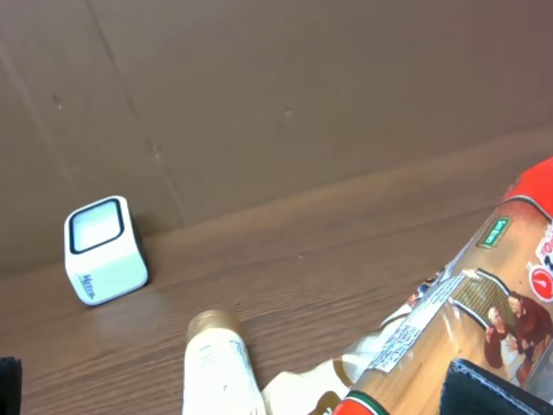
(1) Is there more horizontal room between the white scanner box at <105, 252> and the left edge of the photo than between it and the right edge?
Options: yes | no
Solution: no
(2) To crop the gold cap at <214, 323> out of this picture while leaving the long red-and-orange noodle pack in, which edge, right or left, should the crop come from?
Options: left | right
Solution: left
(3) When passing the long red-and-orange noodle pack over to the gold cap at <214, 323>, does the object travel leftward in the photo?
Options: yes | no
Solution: yes
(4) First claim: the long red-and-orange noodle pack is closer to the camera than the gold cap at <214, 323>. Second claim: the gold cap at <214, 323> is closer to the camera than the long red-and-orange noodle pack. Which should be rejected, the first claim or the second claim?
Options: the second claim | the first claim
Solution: the second claim
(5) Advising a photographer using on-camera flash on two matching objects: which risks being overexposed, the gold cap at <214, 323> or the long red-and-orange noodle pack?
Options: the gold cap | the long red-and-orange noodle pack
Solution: the long red-and-orange noodle pack
